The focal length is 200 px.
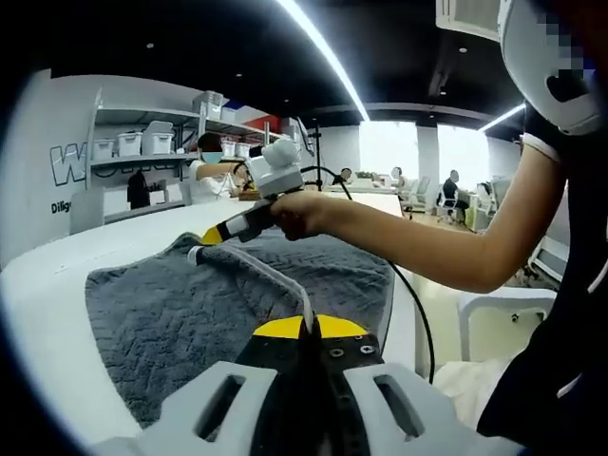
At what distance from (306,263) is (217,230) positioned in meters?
0.142

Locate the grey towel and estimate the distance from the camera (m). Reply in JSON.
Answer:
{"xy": [180, 313], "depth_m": 0.153}

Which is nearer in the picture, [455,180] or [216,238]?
[216,238]

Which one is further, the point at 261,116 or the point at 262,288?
the point at 261,116

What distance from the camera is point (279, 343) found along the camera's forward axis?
0.078 meters

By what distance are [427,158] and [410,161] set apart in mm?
505

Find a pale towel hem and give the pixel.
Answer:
[283,277]

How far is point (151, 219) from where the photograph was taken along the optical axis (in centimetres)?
70.2

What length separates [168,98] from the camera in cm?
203.2

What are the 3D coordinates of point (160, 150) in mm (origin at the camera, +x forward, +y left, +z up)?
(1663, 1630, 855)

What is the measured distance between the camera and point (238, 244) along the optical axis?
1.240 feet

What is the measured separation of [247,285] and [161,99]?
336.0 centimetres

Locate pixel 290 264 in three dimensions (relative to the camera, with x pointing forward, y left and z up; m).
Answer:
(0.287, 0.025, -0.053)

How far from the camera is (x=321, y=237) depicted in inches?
16.59

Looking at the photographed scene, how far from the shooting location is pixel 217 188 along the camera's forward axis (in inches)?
58.01

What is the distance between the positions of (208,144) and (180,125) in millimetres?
1563

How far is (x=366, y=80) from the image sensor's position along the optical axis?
3.078 meters

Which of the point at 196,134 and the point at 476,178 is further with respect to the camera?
the point at 476,178

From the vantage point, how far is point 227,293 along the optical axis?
19.9 centimetres
